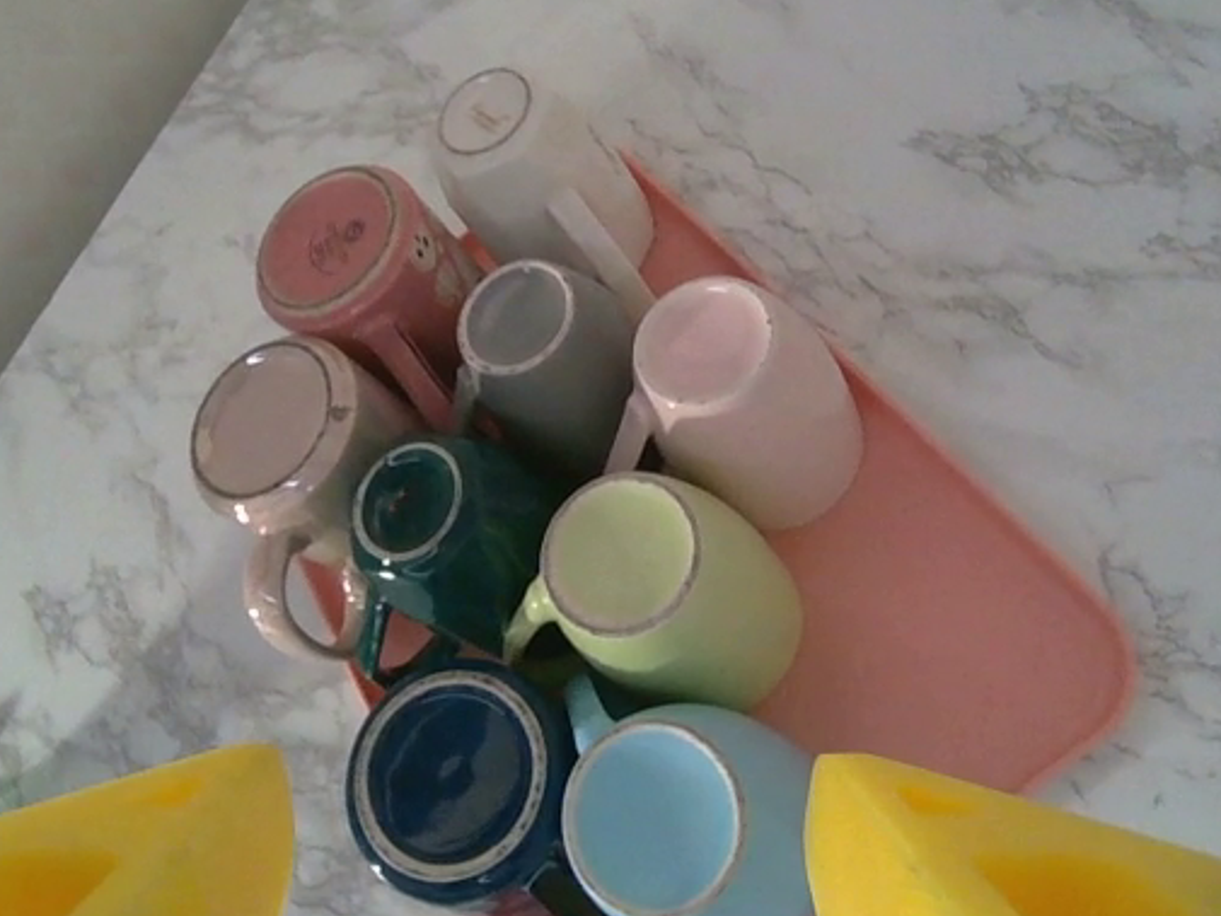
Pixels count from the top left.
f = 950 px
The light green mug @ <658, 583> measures 3 in across.
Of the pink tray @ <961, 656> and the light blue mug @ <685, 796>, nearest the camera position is the light blue mug.
